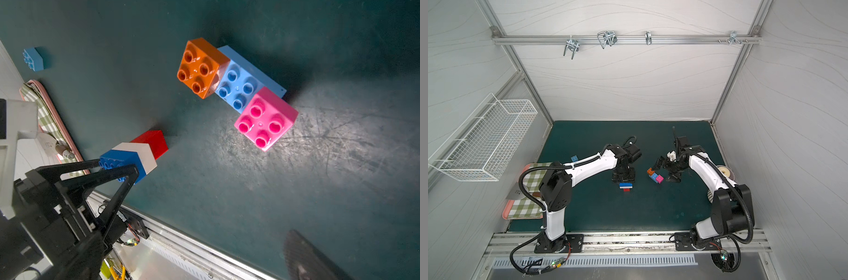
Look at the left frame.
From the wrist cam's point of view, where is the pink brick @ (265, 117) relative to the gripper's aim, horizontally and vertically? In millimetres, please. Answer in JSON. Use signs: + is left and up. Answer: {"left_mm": -56, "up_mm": 40}
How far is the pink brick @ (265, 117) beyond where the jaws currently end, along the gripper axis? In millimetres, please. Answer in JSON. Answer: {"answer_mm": 65}
